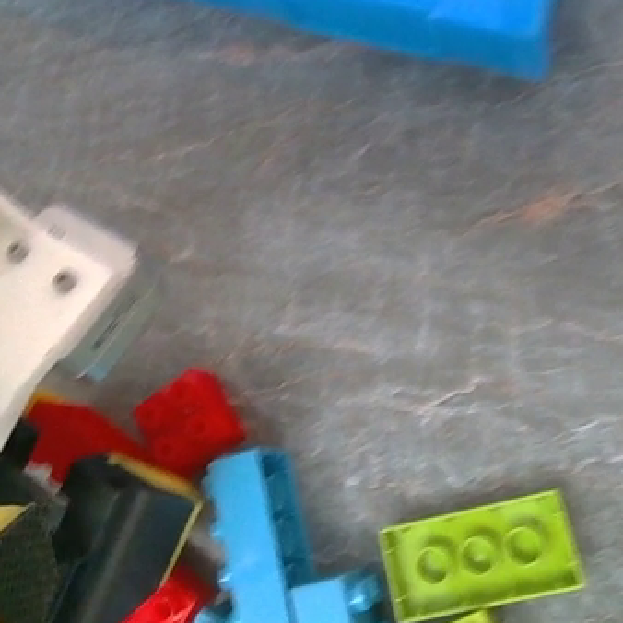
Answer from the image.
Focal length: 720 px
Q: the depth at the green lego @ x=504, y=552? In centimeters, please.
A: Roughly 24.7 cm.
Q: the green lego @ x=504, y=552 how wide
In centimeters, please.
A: I'd say 3.1 cm.
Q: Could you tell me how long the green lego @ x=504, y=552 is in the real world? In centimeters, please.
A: 6.5 cm or so.
